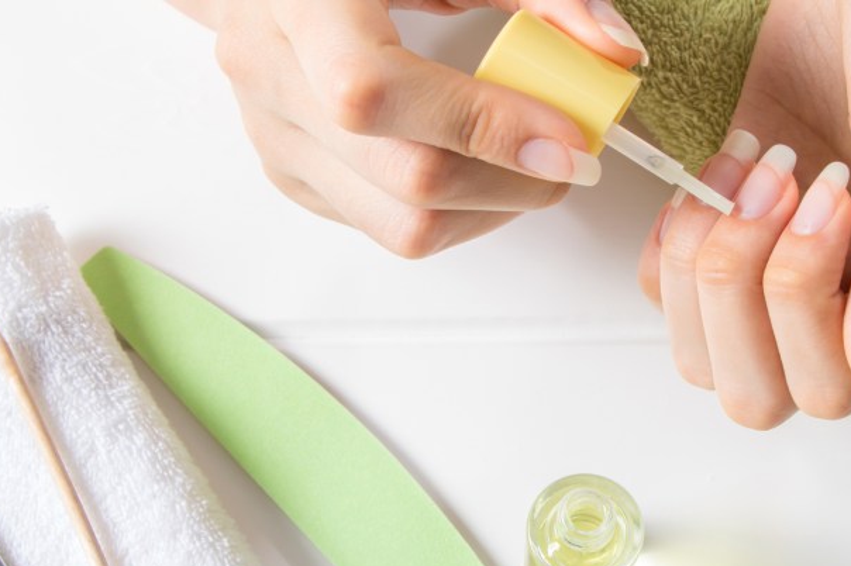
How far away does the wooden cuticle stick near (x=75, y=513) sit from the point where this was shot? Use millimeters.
403
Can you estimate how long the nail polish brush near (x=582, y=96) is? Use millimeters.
62
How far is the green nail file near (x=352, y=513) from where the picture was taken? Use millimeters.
414
